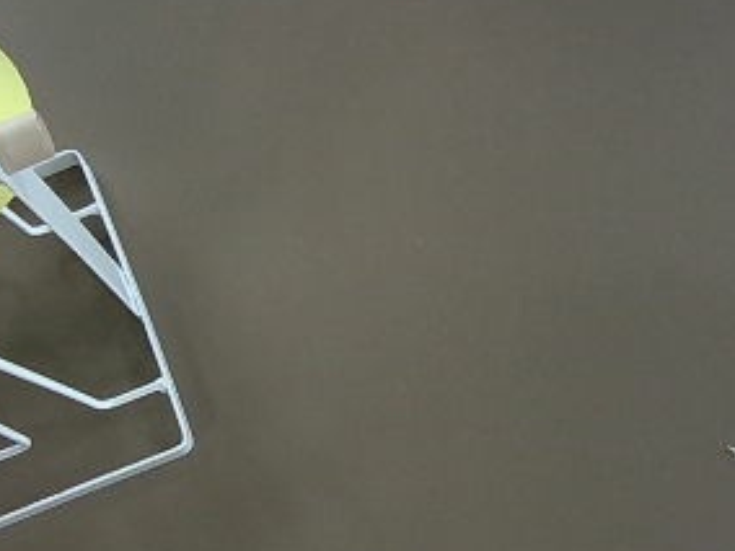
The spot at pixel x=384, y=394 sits 19 inches from the camera.
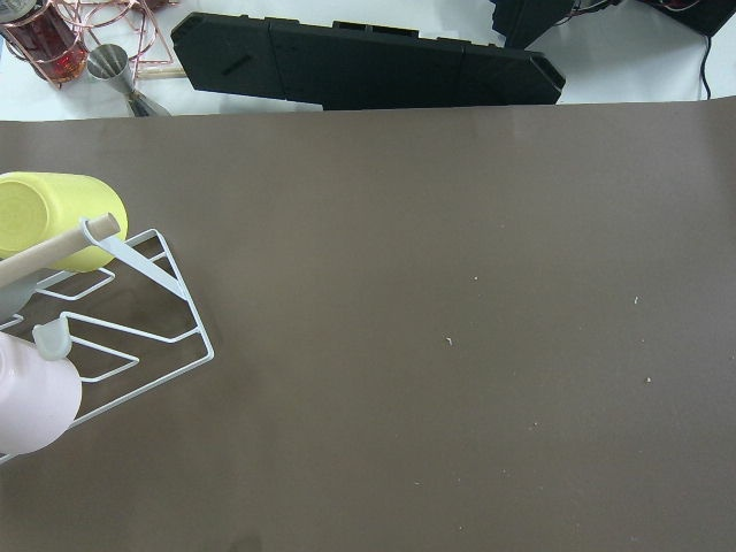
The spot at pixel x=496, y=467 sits 18 inches from the camera.
